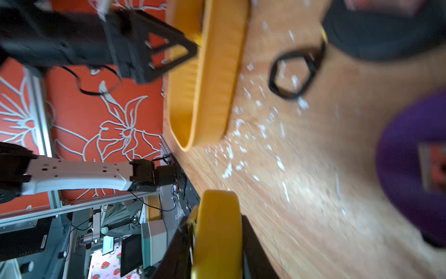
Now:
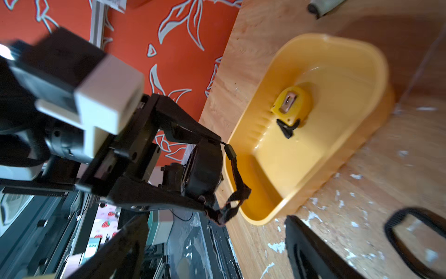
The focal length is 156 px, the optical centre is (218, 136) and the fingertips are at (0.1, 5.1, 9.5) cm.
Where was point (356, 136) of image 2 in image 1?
[222, 25]
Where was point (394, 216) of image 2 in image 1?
[271, 71]
